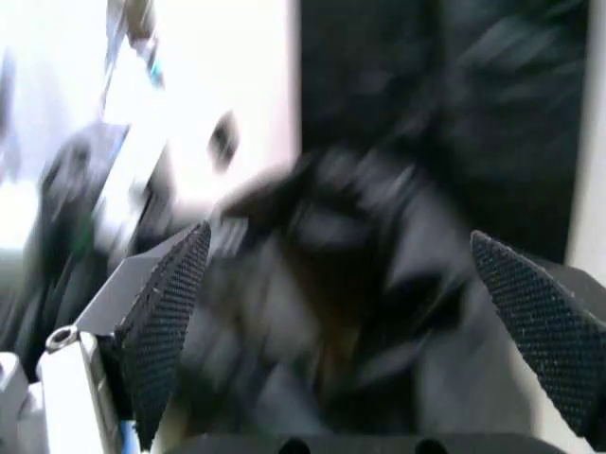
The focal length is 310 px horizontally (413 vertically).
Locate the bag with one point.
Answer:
(360, 266)

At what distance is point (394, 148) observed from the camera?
39.8cm

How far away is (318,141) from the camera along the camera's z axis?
16.53 inches

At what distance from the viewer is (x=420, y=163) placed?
38.2cm
